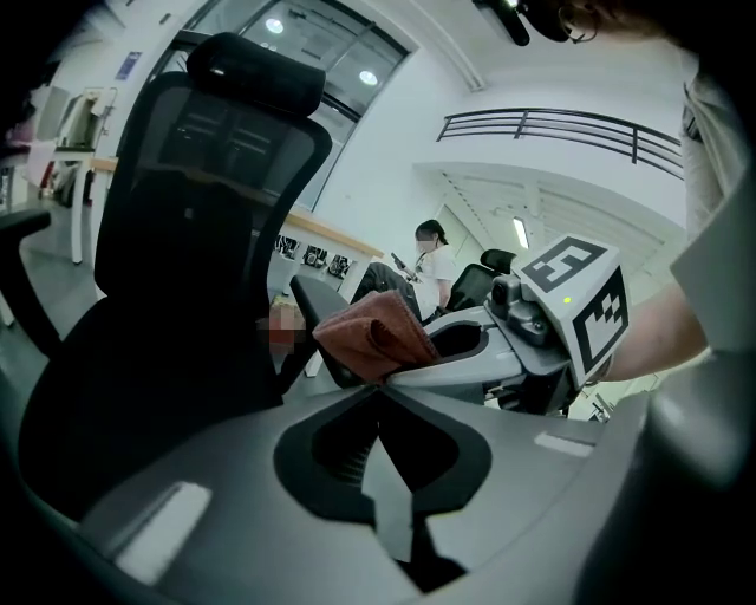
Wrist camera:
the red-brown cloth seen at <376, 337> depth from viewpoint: 0.14 m
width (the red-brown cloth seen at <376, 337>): 0.07 m
